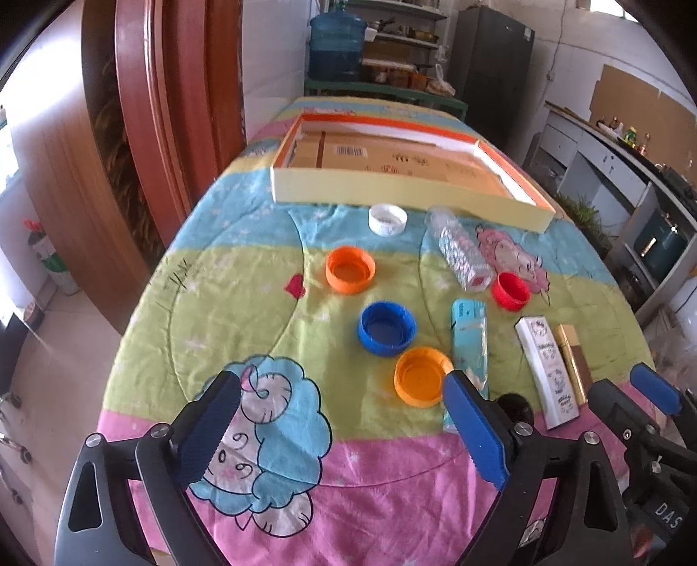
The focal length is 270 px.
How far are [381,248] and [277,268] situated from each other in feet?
0.248

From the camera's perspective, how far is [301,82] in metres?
0.834

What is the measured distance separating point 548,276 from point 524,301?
0.071 metres

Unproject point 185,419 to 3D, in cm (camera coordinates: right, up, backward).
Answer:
(-5.2, -4.0, -7.1)

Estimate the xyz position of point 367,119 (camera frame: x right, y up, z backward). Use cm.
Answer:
(3.6, 27.4, -34.7)

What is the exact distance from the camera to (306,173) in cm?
19.9

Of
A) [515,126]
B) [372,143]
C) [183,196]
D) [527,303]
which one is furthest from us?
[515,126]

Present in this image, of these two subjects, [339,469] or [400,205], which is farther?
[400,205]

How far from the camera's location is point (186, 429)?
6.7cm

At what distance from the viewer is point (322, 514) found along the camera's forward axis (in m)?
0.087

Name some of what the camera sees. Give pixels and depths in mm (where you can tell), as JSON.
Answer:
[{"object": "gold case", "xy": [574, 364]}, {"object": "quilt-covered table", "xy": [244, 304], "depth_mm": 152}, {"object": "teal case", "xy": [469, 348], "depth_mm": 136}, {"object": "blue cap", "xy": [386, 328], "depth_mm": 150}, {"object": "red cap", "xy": [510, 291], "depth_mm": 176}, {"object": "clear bottle", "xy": [461, 249]}]

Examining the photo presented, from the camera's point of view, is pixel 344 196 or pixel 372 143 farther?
pixel 372 143

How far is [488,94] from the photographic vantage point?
1.525 meters

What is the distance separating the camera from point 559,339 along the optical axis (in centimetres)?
14.0

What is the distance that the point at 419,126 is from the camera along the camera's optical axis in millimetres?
351

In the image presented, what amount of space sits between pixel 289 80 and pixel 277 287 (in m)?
0.744

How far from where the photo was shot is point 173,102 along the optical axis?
0.201 m

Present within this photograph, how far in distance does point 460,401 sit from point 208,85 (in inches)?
14.09
